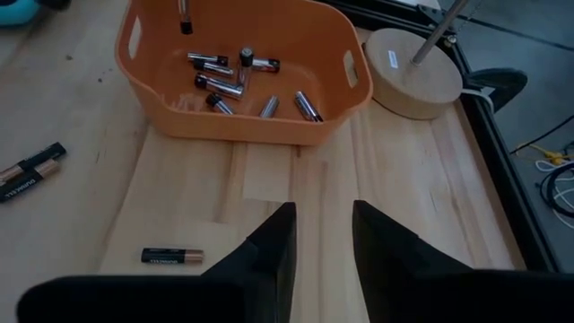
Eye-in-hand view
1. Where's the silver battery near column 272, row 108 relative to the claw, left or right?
left
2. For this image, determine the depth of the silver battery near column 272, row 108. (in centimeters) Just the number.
30.1
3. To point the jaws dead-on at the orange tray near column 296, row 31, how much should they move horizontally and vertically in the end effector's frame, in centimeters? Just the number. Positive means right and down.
-0.3, -7.9
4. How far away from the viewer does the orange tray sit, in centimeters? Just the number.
32.2
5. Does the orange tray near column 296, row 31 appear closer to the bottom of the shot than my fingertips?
no
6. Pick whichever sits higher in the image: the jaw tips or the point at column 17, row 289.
the jaw tips
